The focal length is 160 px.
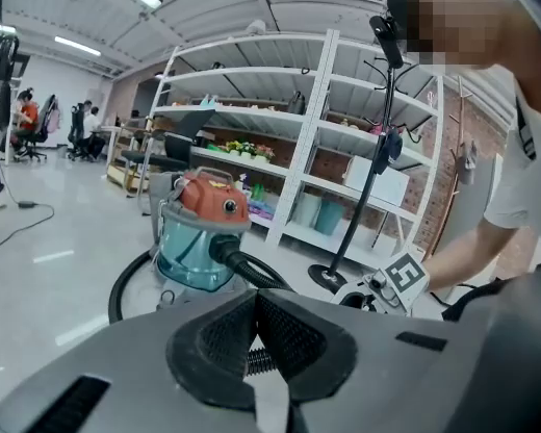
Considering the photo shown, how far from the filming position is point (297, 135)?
4.984 feet

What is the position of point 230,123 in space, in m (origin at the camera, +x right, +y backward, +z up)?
(-0.460, -1.650, 1.107)

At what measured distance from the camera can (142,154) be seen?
2.816ft

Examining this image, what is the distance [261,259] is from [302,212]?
65.1 centimetres

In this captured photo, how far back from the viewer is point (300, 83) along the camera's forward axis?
3.909ft

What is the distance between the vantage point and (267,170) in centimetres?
121.2

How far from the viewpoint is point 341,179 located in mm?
1685

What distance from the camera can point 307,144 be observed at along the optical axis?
110.6cm

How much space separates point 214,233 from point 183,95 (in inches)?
106.05

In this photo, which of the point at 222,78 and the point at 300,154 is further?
the point at 222,78

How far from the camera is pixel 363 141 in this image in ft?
3.41

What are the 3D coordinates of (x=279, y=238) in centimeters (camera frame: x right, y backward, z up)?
(7.3, -126.9, -18.2)

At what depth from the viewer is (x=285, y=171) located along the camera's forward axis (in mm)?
1180

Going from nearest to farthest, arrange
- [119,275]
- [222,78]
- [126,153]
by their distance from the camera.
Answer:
[119,275], [126,153], [222,78]

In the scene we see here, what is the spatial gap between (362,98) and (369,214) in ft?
3.98

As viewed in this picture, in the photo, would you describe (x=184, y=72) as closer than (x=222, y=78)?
No

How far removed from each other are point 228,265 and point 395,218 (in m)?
2.01

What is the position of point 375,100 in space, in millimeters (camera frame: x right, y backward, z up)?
(934, -1053, 997)

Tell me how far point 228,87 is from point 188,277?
2.07 metres

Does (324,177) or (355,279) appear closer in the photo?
(355,279)

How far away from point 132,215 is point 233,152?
112.7cm

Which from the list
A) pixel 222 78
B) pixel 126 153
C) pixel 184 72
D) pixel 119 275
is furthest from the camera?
pixel 184 72

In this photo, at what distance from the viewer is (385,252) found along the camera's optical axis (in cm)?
165.6
